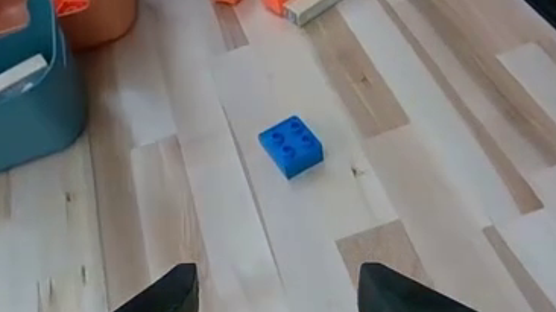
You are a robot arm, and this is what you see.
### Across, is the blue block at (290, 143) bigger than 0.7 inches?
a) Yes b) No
a)

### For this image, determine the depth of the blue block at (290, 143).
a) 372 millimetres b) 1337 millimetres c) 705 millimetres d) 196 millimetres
a)

